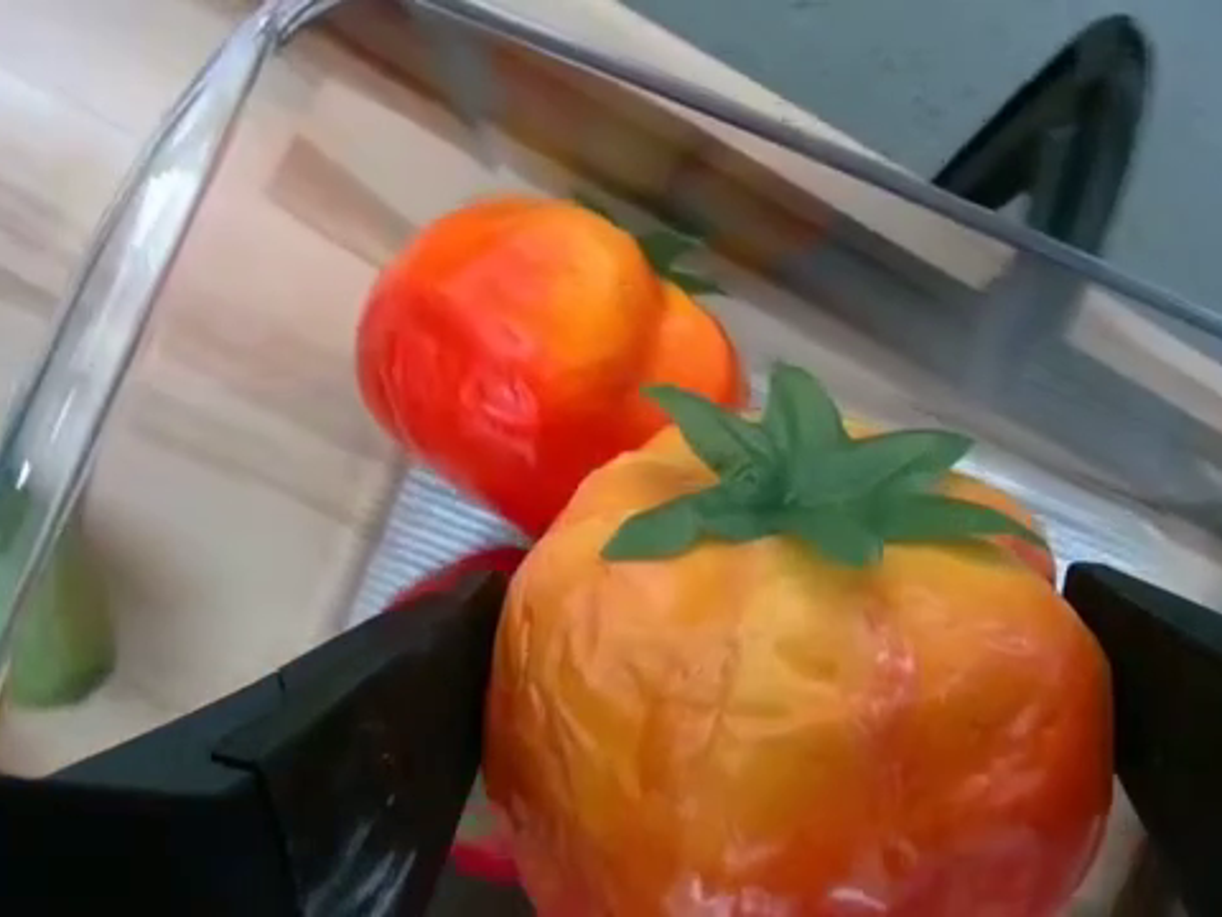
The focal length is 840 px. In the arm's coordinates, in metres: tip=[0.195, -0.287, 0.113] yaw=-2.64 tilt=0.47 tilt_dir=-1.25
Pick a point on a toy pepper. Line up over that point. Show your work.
Toy pepper: pixel (795, 668)
Going straight down, the gripper lands at: (791, 605)
Gap right in the image ~ -0.006 m
Gap up in the image ~ -0.004 m
Image right, in the arm's axes = (cos(yaw), sin(yaw)) = (cos(-2.64), sin(-2.64)) = (-0.877, -0.481)
Image up, in the arm's axes = (-sin(yaw), cos(yaw)) = (0.481, -0.877)
Move = gap right * image right + gap up * image up = -0.006 * (-0.877, -0.481) + (-0.004) * (0.481, -0.877) = (0.003, 0.006) m
Target = tip + move = (0.195, -0.287) + (0.003, 0.006) = (0.198, -0.281) m
Length of the move = sqrt(0.003**2 + 0.006**2) = 0.007 m
Already lined up (within 0.02 m)? 0.007 < 0.02, so yes
